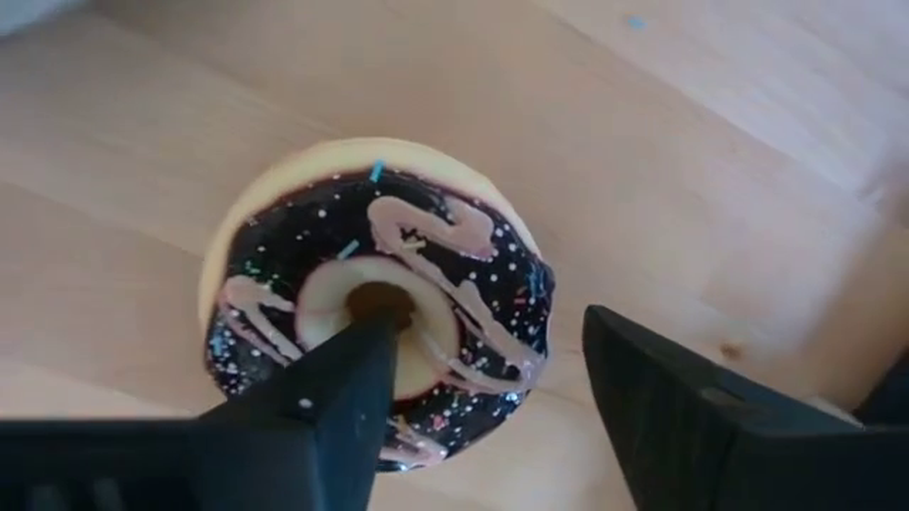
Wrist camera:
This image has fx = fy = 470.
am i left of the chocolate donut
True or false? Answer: false
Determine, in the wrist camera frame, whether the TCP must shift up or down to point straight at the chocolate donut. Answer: up
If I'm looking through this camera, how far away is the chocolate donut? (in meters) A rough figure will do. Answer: 0.10
